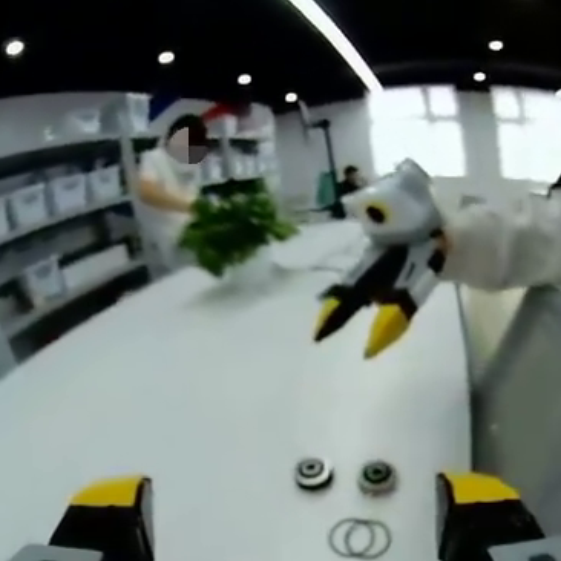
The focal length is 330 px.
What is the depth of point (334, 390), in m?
0.489
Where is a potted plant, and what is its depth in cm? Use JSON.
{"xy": [229, 230], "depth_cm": 88.5}
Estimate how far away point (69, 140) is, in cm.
163.5
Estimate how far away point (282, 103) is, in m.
4.593
